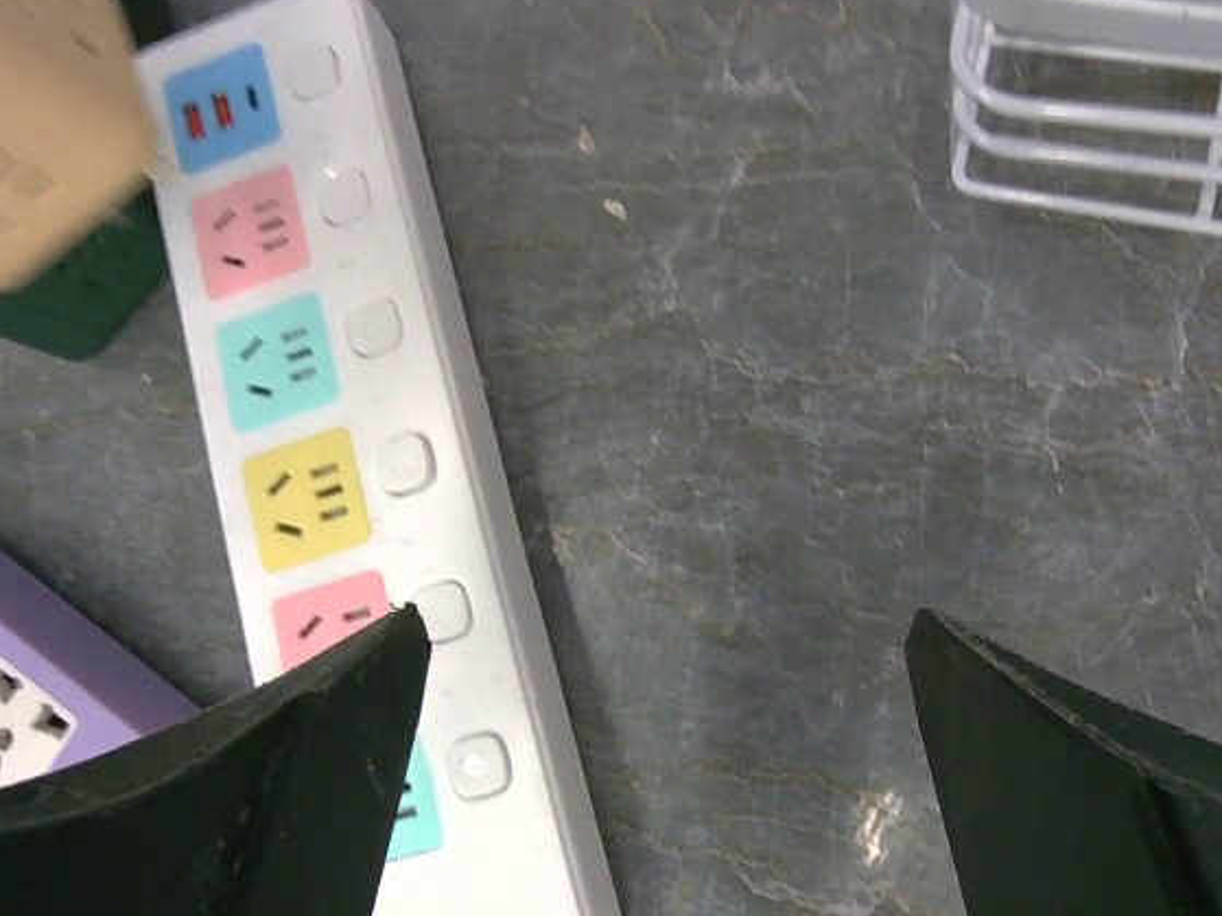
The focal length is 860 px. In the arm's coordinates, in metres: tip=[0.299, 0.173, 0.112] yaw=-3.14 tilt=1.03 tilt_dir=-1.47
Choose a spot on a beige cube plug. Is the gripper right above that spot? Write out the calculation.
Beige cube plug: pixel (66, 130)
Going straight down, the gripper lands at: (726, 639)
Offset right in the picture ≈ -0.110 m
Offset up in the picture ≈ 0.094 m
Picture right, in the arm's axes = (cos(yaw), sin(yaw)) = (cos(-3.14), sin(-3.14)) = (-1.000, -0.002)
Picture up, in the arm's axes = (-sin(yaw), cos(yaw)) = (0.002, -1.000)
Move = offset right * picture right + offset up * picture up = -0.110 * (-1.000, -0.002) + 0.094 * (0.002, -1.000) = (0.110, -0.094) m
Goal = tip + move = (0.299, 0.173) + (0.110, -0.094) = (0.409, 0.079) m
Distance to move = sqrt(0.110^2 + (-0.094)^2) = 0.145 m
Lined up (within 0.02 m)? 0.145 >= 0.02, so no
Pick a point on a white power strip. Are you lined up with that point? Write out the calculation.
White power strip: pixel (363, 501)
Going straight down, the gripper lands at: (726, 639)
Offset right in the picture ≈ -0.097 m
Offset up in the picture ≈ 0.038 m
Picture right, in the arm's axes = (cos(yaw), sin(yaw)) = (cos(-3.14), sin(-3.14)) = (-1.000, -0.002)
Picture up, in the arm's axes = (-sin(yaw), cos(yaw)) = (0.002, -1.000)
Move = offset right * picture right + offset up * picture up = -0.097 * (-1.000, -0.002) + 0.038 * (0.002, -1.000) = (0.097, -0.038) m
Goal = tip + move = (0.299, 0.173) + (0.097, -0.038) = (0.396, 0.135) m
Distance to move = sqrt(0.097^2 + (-0.038)^2) = 0.104 m
Lined up (within 0.02 m)? 0.104 >= 0.02, so no
